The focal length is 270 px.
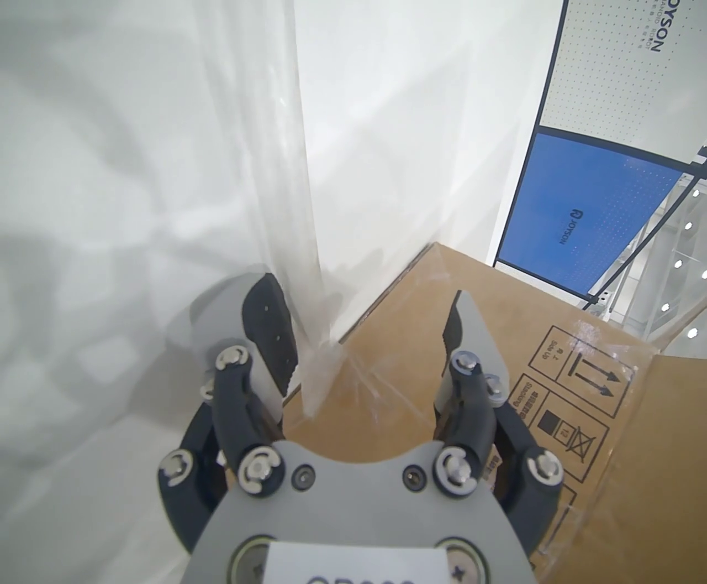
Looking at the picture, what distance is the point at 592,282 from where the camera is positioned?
7.663ft

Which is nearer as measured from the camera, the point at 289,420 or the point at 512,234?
the point at 289,420

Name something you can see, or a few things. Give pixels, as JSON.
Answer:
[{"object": "clear tube", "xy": [301, 220]}]

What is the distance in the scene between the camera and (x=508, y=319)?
17.7 cm

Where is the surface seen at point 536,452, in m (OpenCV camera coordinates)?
(0.047, 0.043, 0.068)

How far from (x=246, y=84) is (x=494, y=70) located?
0.572ft

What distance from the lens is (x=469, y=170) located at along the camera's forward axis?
0.214 meters

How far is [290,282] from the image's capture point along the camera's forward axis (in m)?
0.127

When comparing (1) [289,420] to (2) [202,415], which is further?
(1) [289,420]

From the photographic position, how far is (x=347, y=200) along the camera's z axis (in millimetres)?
129

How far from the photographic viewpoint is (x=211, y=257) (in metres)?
0.092

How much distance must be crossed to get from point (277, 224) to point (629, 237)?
2.714 meters

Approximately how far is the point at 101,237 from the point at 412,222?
164mm

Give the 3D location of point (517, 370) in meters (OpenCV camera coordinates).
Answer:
(0.095, 0.048, 0.159)

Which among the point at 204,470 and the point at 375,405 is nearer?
the point at 204,470

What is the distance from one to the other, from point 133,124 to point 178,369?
0.284 feet

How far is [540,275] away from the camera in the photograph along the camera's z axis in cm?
271.0

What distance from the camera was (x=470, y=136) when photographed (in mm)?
187
